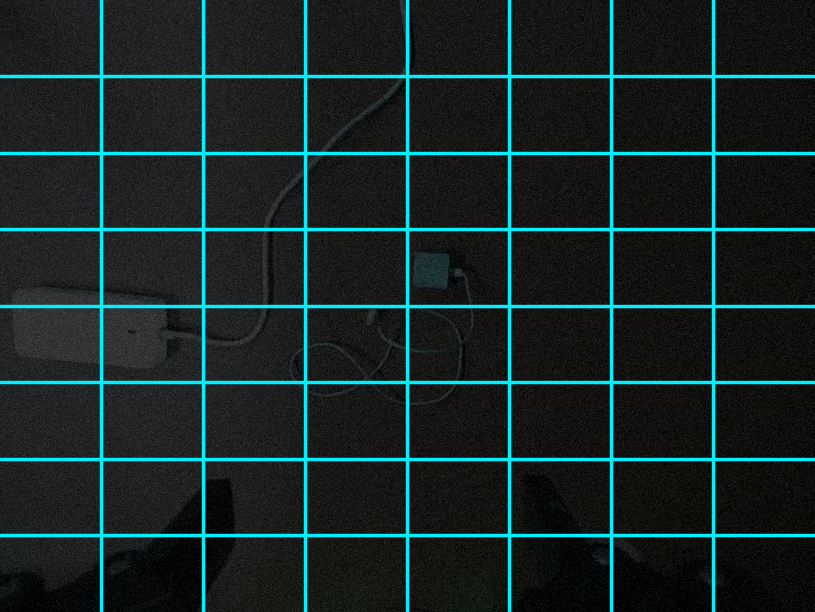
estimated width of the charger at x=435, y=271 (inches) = 2
